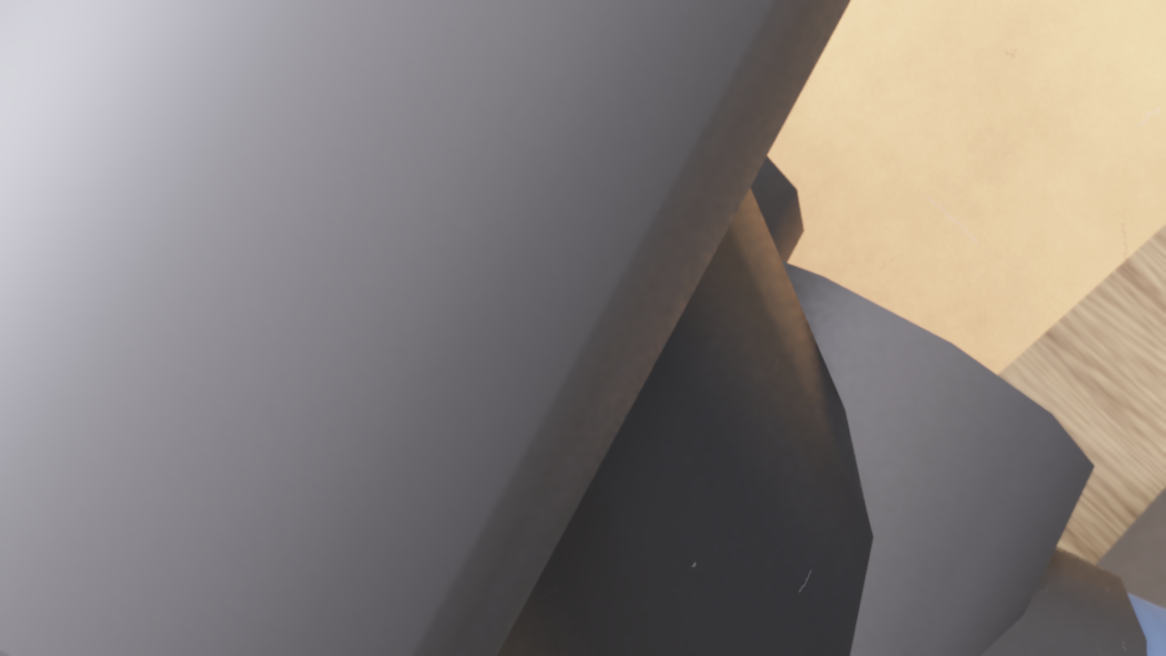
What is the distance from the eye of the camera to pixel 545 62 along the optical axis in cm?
11.6

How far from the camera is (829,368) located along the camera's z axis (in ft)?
0.792

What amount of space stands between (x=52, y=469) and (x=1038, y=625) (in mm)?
203

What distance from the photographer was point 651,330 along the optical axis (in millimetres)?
144

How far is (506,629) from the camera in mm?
144

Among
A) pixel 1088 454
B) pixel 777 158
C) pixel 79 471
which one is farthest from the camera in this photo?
pixel 1088 454

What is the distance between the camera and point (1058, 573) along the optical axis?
276 millimetres

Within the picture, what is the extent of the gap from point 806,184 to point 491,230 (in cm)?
33.5

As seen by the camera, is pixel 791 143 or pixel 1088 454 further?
pixel 1088 454

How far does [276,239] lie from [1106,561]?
1300 millimetres

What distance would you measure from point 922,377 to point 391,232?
14.9cm

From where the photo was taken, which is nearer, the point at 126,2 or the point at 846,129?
the point at 126,2

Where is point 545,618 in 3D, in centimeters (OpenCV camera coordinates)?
(-0.5, 3.6, 18.5)

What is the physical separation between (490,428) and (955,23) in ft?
1.196

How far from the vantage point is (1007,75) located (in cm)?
44.8

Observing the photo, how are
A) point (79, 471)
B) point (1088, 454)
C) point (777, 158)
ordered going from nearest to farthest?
point (79, 471)
point (777, 158)
point (1088, 454)

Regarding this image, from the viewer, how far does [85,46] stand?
0.102 meters

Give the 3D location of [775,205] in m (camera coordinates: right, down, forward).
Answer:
(0.038, -0.024, 0.294)

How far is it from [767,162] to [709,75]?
0.162 meters

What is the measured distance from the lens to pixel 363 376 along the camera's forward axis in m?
0.111

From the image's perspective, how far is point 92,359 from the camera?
4.02 inches

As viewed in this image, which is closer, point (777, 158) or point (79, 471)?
point (79, 471)

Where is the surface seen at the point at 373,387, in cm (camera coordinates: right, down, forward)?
(-1.6, 0.5, 11.2)
